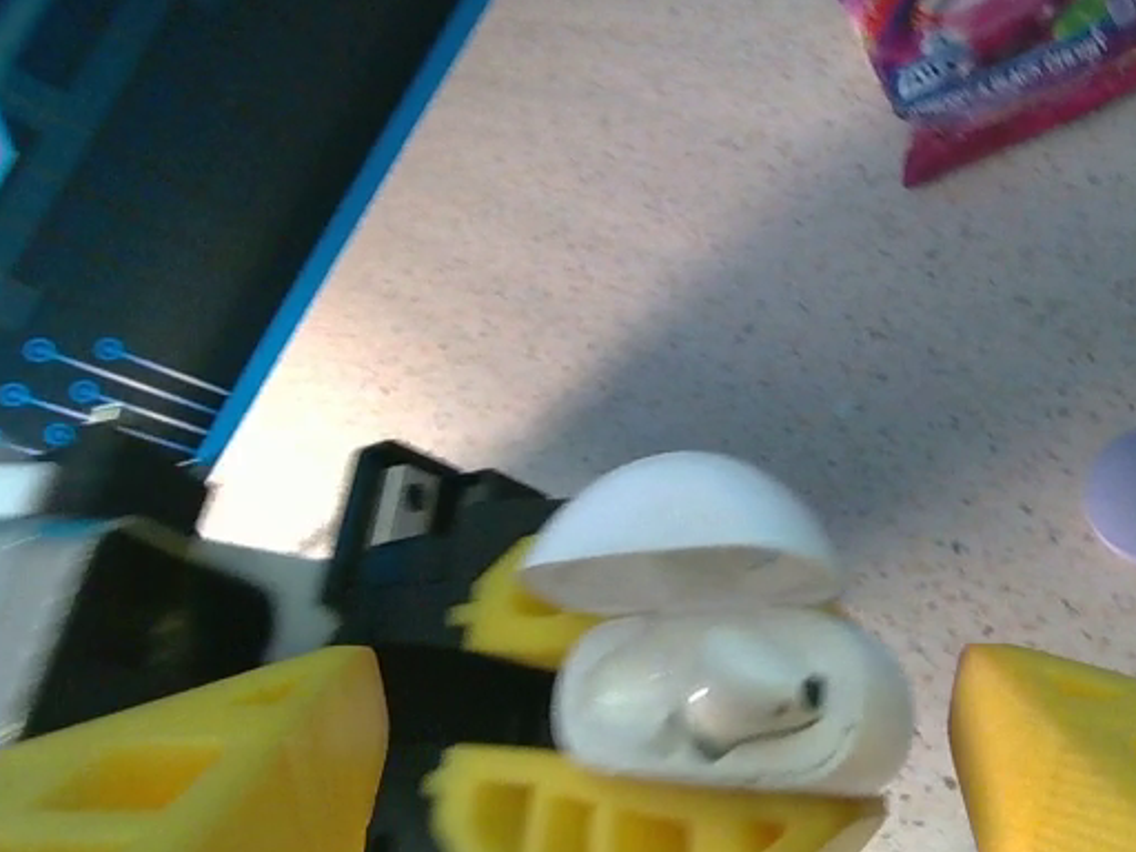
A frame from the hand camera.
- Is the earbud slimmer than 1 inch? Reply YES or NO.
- YES.
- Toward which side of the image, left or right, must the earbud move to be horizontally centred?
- Left.
